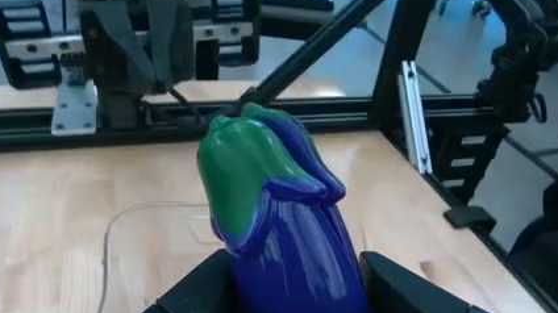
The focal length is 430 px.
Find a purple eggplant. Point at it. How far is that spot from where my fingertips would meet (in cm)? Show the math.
Where the fingertips would meet: at (304, 274), depth ≈ 11.0 cm
Purple eggplant: at (288, 287), depth ≈ 8.5 cm
Ahead = object depth - fingertip depth = 8.5 - 11.0 = -2.5 cm
Right of the fingertips ≈ -0.5 cm
Down from the fingertips ≈ -0.2 cm
Total distance = √(ahead² + right² + down²) = √((-2.5)² + (-0.5)² + (-0.2)²) = 2.6 cm
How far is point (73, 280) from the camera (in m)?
0.362
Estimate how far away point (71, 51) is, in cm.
29.2
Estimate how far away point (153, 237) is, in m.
0.412
